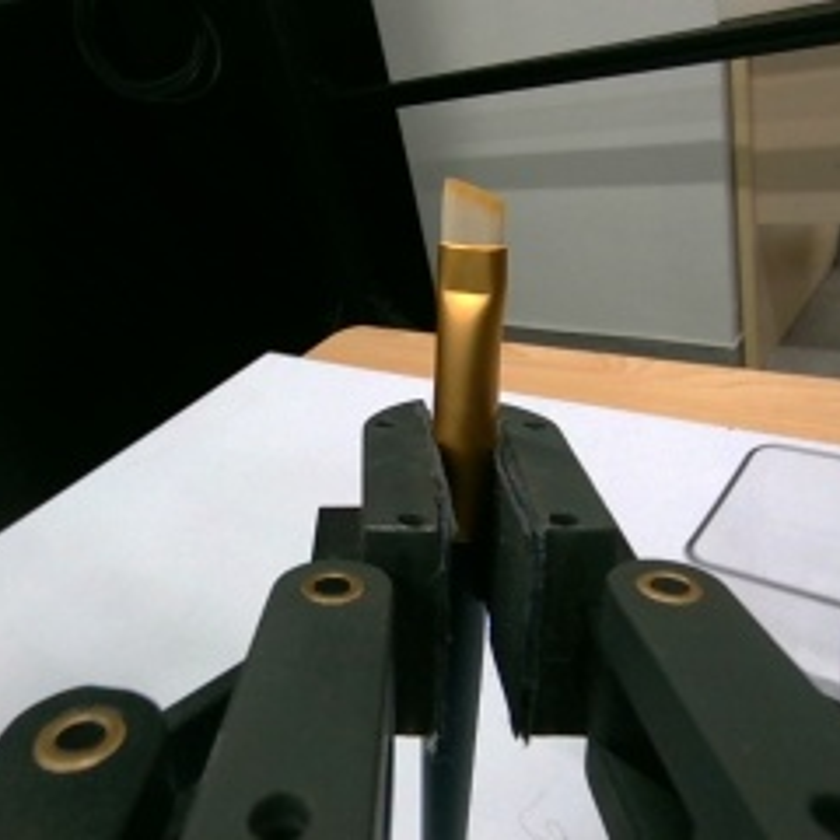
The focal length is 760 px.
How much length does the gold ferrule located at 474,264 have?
3.8 centimetres.
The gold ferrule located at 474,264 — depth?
8.9 centimetres.
